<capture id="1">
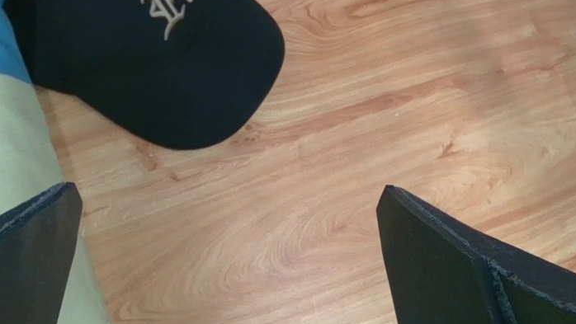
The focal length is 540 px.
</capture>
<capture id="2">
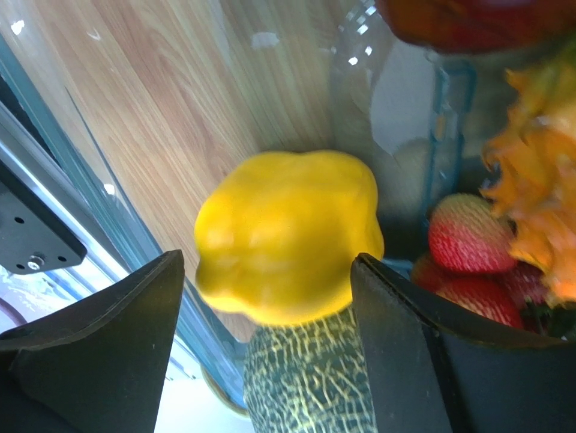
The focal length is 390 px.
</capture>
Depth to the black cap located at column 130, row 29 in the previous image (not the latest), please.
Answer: 37.7 cm
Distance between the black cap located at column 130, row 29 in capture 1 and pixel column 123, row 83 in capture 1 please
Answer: 4.9 cm
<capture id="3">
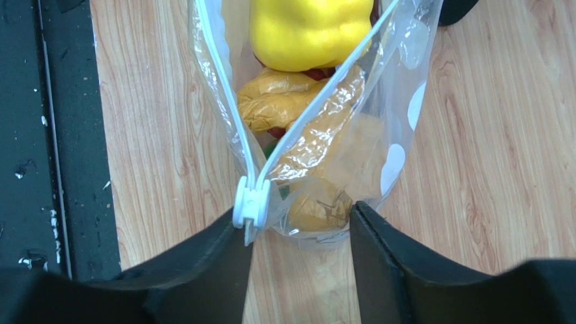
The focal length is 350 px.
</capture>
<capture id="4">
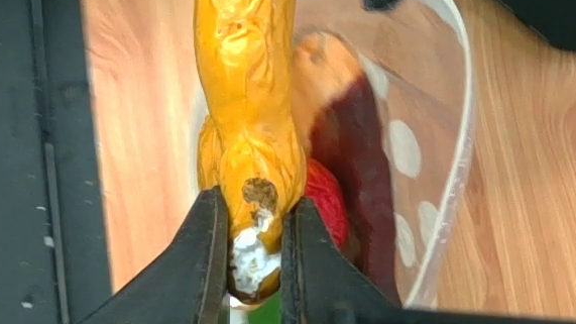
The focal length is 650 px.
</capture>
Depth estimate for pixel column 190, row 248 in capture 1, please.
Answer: 43.2 cm
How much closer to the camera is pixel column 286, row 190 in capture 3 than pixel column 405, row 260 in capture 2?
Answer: 12.4 cm
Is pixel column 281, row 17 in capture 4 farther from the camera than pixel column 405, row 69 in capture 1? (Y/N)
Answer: N
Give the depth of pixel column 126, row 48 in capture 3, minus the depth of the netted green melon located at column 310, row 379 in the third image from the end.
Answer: 13.4 cm
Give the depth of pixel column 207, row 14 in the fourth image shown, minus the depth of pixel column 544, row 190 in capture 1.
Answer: -42.5 cm
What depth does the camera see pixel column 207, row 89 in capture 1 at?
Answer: 43.2 cm
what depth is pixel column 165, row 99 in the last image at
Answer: 47.4 cm
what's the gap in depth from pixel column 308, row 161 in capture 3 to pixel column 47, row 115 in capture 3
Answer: 15.3 cm
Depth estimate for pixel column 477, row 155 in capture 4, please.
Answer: 48.8 cm
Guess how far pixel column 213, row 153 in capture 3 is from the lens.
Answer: 31.4 cm
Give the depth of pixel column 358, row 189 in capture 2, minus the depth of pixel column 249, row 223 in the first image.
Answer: -29.5 cm
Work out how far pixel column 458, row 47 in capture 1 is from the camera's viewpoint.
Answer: 55.9 cm
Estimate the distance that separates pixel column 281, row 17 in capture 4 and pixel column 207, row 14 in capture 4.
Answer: 1.5 cm
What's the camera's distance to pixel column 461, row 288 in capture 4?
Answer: 47.3 cm
